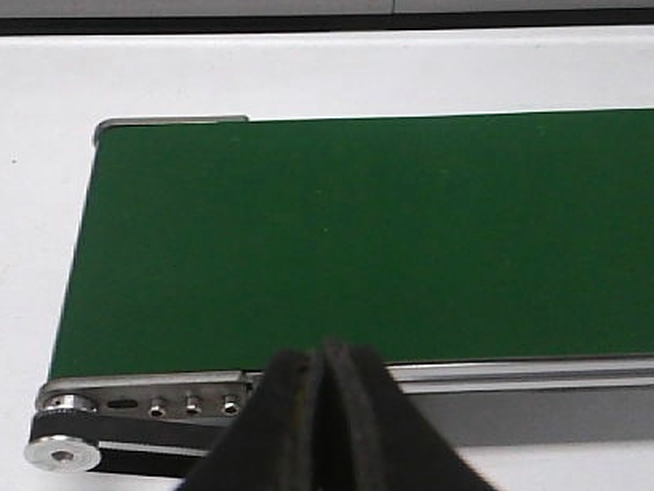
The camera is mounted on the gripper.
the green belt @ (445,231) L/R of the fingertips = right
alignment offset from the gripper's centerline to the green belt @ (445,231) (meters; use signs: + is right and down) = 0.062, 0.059
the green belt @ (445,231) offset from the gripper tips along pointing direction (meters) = 0.240
